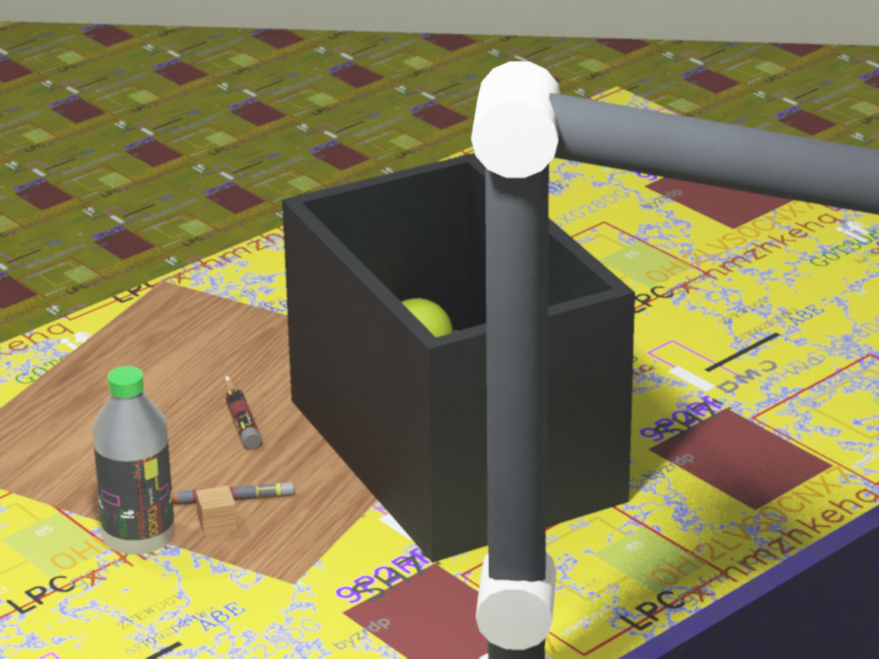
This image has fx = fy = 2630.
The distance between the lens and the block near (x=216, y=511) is two hundred thirty-three centimetres.
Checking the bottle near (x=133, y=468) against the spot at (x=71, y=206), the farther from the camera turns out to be the spot at (x=71, y=206).
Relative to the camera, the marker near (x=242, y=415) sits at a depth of two hundred forty-eight centimetres.
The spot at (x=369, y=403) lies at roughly two hundred thirty-five centimetres from the camera.
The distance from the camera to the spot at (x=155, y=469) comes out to two hundred twenty-nine centimetres.
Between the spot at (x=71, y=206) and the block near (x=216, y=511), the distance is two hundred fifty-two centimetres.
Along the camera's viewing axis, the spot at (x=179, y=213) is four hundred seventy-five centimetres out.
